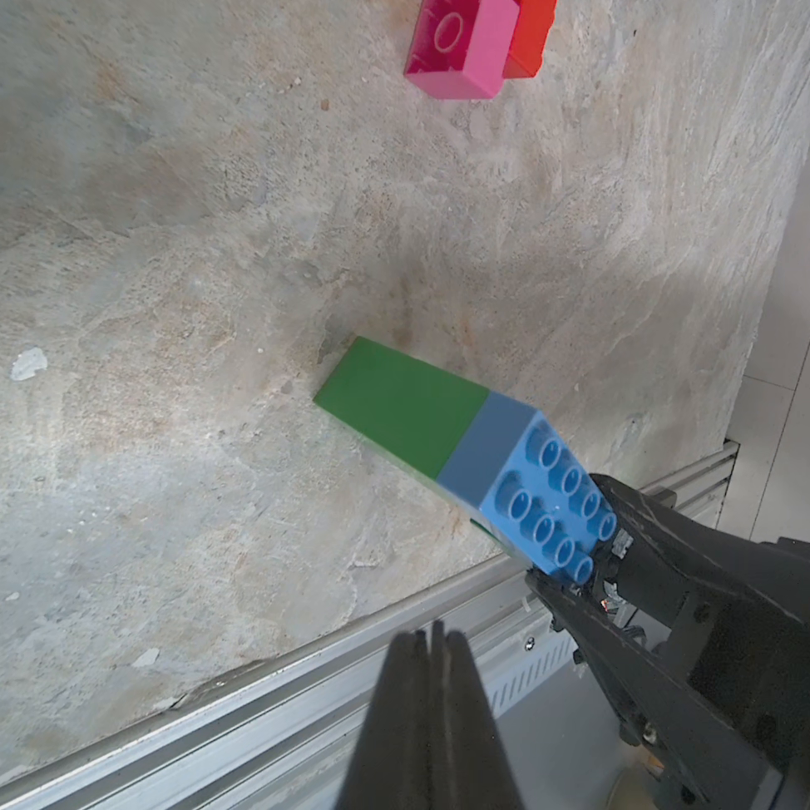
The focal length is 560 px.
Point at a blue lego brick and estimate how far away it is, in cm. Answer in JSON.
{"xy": [514, 471], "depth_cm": 15.2}
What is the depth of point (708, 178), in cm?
43.0
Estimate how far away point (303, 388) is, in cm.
21.1
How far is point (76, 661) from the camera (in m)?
0.178
